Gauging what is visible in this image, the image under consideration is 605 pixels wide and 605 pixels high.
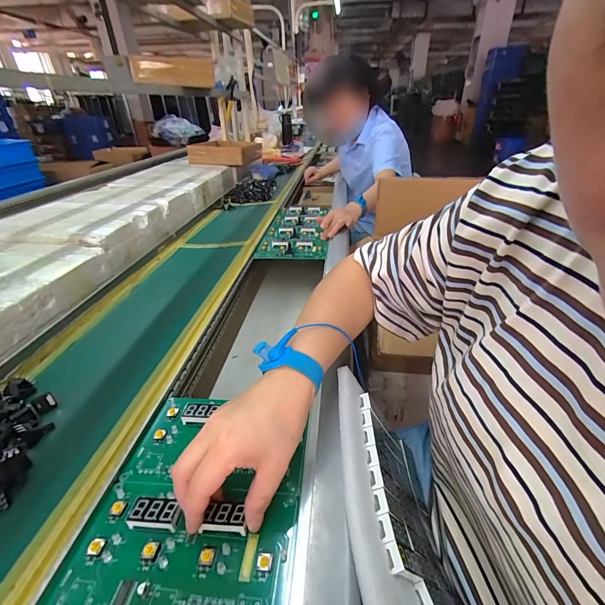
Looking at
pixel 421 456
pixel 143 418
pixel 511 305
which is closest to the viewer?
pixel 511 305

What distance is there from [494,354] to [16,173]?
96.99 inches

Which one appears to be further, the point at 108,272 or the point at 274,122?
the point at 274,122

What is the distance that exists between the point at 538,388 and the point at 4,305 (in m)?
0.630

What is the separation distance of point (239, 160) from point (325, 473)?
1.400 m

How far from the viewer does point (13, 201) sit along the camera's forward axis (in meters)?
1.184

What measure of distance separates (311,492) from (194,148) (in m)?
1.391

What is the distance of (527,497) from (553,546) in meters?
0.025

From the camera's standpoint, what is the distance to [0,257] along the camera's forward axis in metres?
0.601

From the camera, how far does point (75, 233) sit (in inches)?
26.83

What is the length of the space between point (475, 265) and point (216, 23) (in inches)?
60.02

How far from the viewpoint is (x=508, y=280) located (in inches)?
9.70

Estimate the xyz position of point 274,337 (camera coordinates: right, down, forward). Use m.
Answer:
(-0.055, 0.068, 0.659)

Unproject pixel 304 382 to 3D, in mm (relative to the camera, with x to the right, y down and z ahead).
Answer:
(2, 70, 289)

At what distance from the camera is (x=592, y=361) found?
0.182 m

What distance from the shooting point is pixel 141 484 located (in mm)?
310

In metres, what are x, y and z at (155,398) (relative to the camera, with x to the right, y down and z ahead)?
(-0.168, 0.111, 0.391)

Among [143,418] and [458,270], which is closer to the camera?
[458,270]

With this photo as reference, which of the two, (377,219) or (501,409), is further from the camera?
(377,219)

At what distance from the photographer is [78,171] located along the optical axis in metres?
2.123

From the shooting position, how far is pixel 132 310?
574 mm

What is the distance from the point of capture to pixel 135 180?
111.4cm

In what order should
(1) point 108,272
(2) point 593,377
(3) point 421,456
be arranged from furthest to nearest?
(1) point 108,272 → (3) point 421,456 → (2) point 593,377
